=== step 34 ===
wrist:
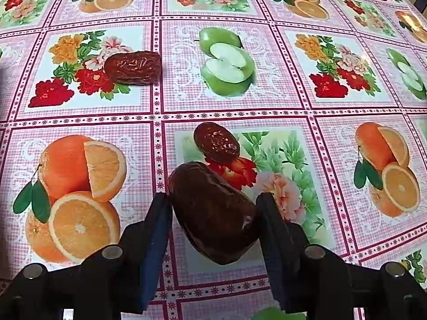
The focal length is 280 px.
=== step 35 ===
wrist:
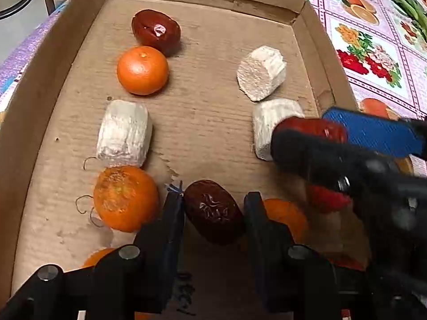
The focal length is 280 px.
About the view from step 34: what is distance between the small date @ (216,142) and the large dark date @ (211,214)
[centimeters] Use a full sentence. The small date @ (216,142) and the large dark date @ (211,214) sit about 8.1 centimeters from each other.
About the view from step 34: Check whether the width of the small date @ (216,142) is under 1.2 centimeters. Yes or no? no
